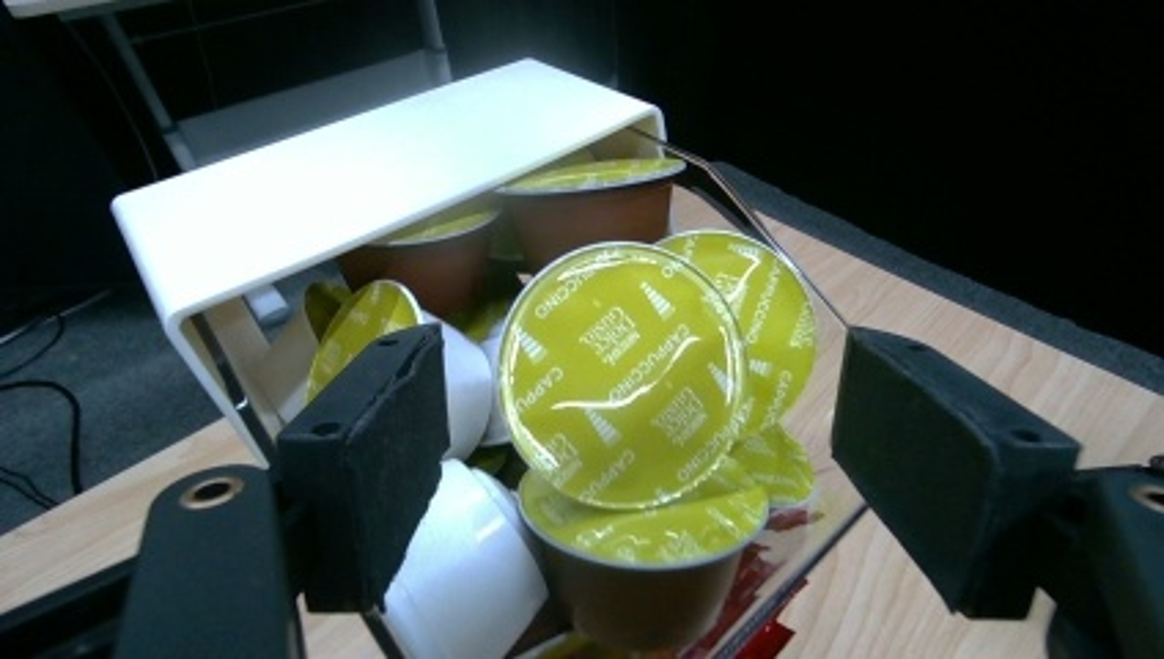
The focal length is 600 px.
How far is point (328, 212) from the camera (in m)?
0.14
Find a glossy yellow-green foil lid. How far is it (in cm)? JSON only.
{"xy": [619, 363], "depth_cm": 12.0}
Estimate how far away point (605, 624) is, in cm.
11.9
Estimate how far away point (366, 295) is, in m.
0.15
